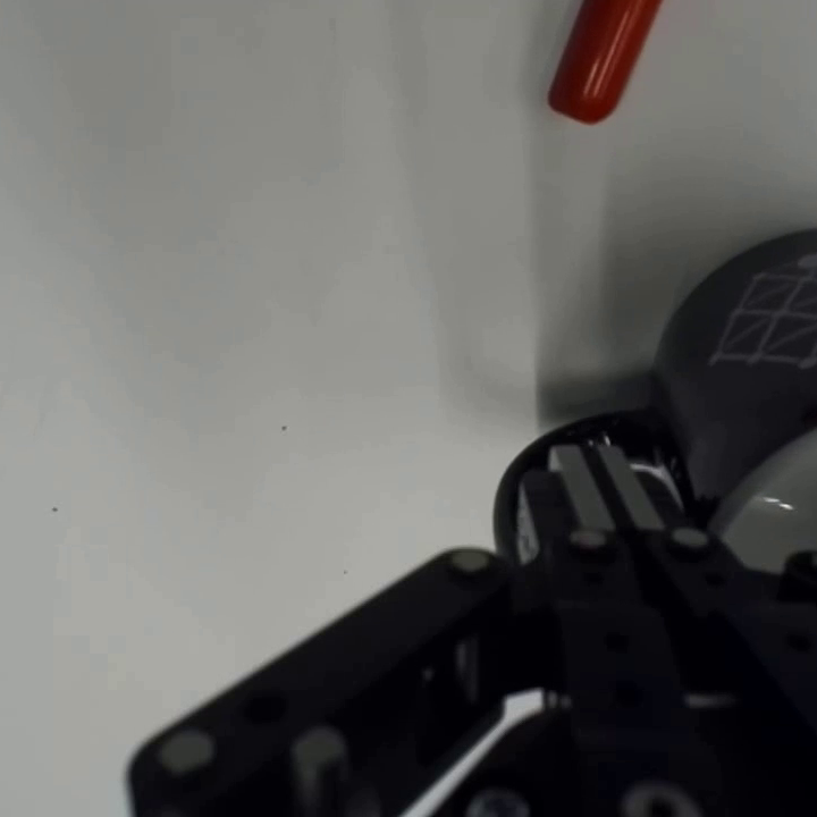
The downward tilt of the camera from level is 62°.
